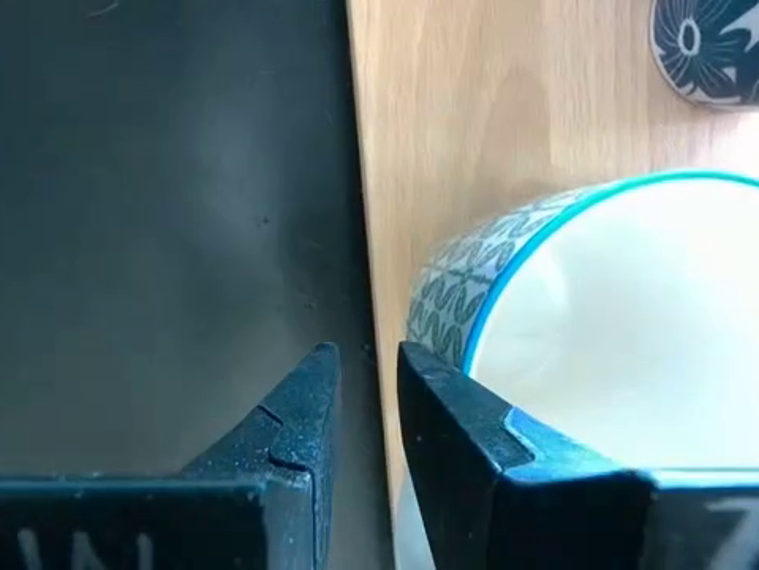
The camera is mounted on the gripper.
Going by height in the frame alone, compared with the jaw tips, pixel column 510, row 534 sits lower.
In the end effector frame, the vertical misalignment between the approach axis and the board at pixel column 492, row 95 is 55 mm up.
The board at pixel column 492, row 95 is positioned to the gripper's right.
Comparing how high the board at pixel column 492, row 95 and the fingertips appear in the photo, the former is higher.
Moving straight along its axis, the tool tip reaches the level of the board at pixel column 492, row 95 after 108 mm.
